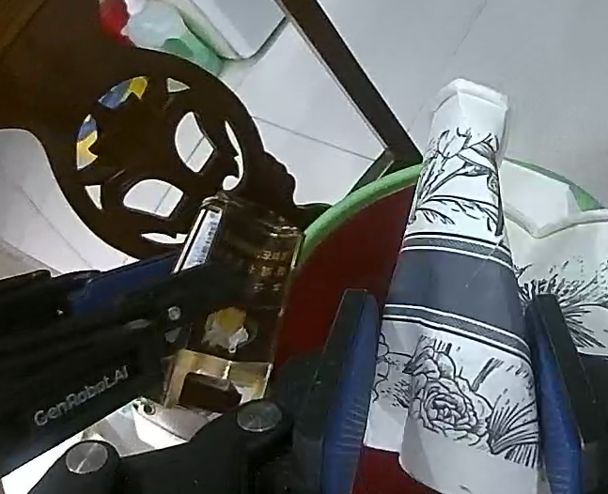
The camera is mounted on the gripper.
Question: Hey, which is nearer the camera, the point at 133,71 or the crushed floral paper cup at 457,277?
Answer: crushed floral paper cup at 457,277

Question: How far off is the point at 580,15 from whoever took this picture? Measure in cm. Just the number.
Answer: 110.1

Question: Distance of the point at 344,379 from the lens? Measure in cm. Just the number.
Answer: 9.7

